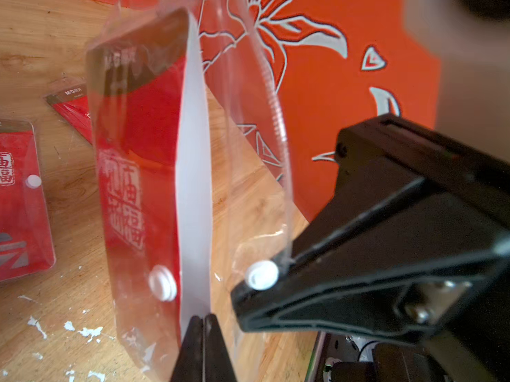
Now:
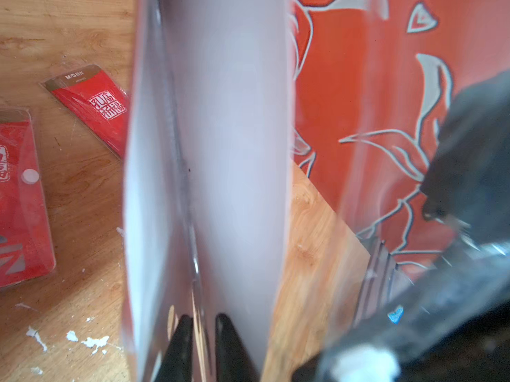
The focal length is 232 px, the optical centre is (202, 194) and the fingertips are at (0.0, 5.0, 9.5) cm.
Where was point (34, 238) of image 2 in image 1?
[37, 237]
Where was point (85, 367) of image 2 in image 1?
[81, 354]
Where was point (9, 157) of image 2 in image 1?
[14, 163]
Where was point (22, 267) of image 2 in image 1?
[25, 262]
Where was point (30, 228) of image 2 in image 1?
[32, 228]
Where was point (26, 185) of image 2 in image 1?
[29, 189]
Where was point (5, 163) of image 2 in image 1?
[11, 169]
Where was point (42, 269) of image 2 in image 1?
[44, 265]
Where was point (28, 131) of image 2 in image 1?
[31, 141]
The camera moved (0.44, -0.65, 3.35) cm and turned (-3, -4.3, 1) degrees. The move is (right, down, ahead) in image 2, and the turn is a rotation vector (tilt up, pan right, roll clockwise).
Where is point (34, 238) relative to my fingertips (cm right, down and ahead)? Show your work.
Same point in image 1: (37, 237)
Lens distortion: small
Without the rotation = (37, 237) rotated by (3, 4.3, -1) degrees = (64, 225)
Disparity in x = 64 - 34 = 30 px
Pixels from centre = 64 - 202 = -138 px
Depth = (focal length * move right - pixels from centre * move ahead) / disparity = (232 * 0.44 - (-138) * 3.35) / 30 = (102.08 - (-462.3)) / 30 = 564.38 / 30 = 18.8 cm
Right of the camera ≈ -13.6 cm
Down from the camera ≈ 3.3 cm
From the fingertips = (right, down, depth) - fingertips = (-13.6, 3.3, 18.8) - (0.0, 5.0, 9.5) = (-13.6, -1.7, 9.3) cm
Between the fingers? no
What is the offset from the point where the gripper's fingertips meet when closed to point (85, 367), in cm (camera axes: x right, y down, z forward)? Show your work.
Same point in image 1: (81, 354)
Lens distortion: small
Without the rotation = (81, 354) rotated by (3, 4.3, -1) degrees = (108, 333)
Disparity in y = 333 - 367 = -34 px
Pixels from centre = 333 - 194 = 139 px
Depth = (focal length * move down - pixels from centre * move ahead) / disparity = (232 * (-0.65) - 139 * 3.35) / (-34) = (-150.8 - 465.65) / (-34) = -616.45 / (-34) = 18.1 cm
Right of the camera ≈ -9.2 cm
Down from the camera ≈ 12.7 cm
From the fingertips = (right, down, depth) - fingertips = (-9.2, 12.7, 18.1) - (0.0, 5.0, 9.5) = (-9.2, 7.7, 8.6) cm
Between the fingers? no
